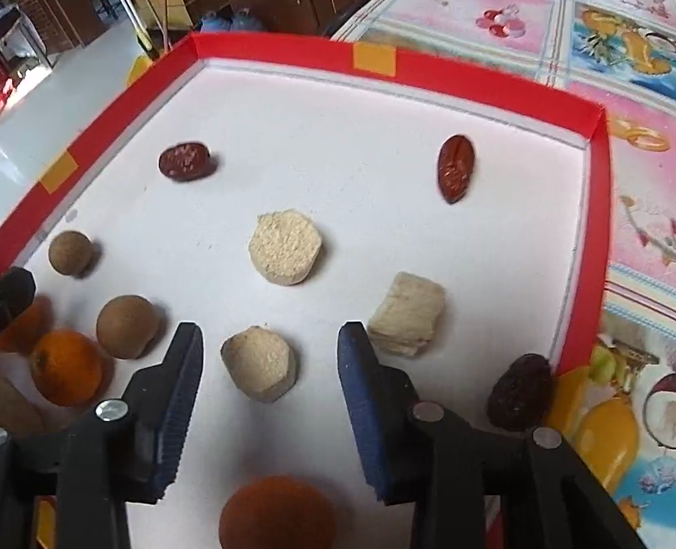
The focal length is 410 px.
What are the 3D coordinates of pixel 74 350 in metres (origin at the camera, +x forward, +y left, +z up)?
(0.131, 0.098, -0.032)

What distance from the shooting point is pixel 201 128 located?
0.217m

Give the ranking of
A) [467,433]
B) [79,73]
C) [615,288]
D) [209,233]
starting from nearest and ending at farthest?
[467,433]
[615,288]
[209,233]
[79,73]

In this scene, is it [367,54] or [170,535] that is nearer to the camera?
[170,535]

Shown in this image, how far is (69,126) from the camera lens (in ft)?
6.103

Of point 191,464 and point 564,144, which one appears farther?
point 564,144

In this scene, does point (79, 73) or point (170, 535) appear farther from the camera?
point (79, 73)

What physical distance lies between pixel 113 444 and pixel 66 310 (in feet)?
0.443

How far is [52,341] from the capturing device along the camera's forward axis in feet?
0.422

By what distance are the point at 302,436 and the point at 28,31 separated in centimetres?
395.2

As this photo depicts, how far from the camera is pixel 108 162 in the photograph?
8.55 inches

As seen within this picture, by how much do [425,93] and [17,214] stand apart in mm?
235

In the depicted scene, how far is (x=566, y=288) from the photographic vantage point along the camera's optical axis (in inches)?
5.73

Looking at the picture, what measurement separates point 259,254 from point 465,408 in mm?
93

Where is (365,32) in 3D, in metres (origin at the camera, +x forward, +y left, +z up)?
(0.255, -0.026, 0.169)

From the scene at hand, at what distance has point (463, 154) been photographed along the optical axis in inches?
6.53

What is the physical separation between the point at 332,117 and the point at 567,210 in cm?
12.8

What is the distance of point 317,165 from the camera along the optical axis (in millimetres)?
190

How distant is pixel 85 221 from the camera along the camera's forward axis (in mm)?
195

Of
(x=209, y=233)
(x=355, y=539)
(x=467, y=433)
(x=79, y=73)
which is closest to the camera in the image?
(x=467, y=433)

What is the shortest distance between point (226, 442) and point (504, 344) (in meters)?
0.104

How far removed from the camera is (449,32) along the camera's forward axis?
253 mm

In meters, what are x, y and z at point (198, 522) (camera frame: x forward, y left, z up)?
(0.119, 0.044, -0.089)
